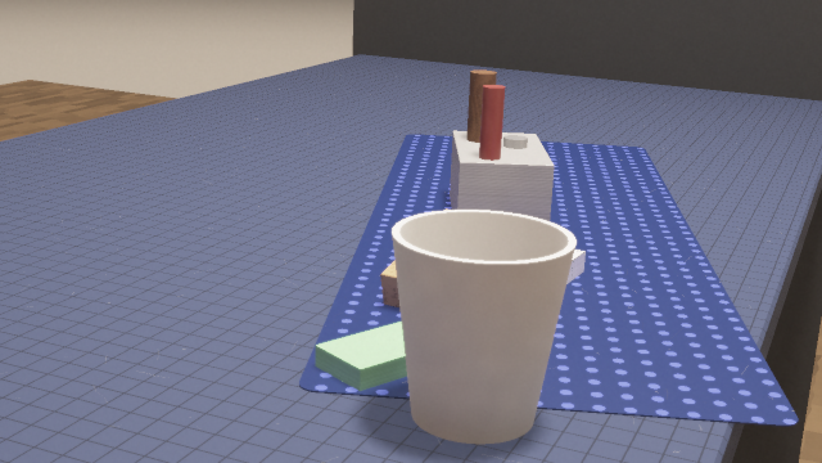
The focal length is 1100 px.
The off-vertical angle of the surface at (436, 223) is 8°.
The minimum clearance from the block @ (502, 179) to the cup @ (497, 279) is 224 millimetres.
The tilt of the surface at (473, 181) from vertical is 0°.
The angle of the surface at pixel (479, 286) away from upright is 8°.
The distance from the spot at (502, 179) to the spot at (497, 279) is 296 millimetres.
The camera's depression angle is 17°.
